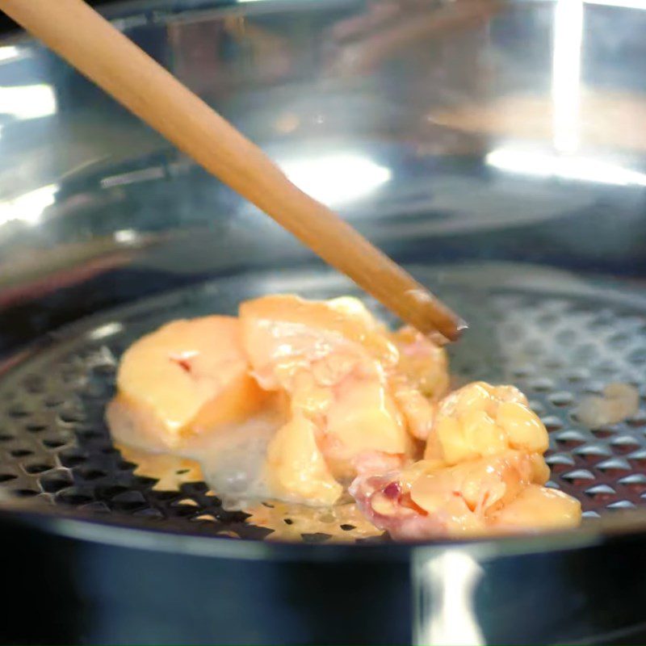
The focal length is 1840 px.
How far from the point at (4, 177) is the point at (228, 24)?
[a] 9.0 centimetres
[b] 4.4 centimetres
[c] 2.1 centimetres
[a] 9.0 centimetres

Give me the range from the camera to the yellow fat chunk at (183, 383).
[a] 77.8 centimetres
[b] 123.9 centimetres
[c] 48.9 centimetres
[c] 48.9 centimetres

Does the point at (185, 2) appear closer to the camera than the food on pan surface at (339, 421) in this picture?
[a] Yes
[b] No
[b] No

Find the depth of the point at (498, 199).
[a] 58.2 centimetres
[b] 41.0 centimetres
[a] 58.2 centimetres

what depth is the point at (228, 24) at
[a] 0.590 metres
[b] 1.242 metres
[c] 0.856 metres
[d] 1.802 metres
[a] 0.590 metres

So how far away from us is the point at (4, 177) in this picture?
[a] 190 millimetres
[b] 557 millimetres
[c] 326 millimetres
[b] 557 millimetres

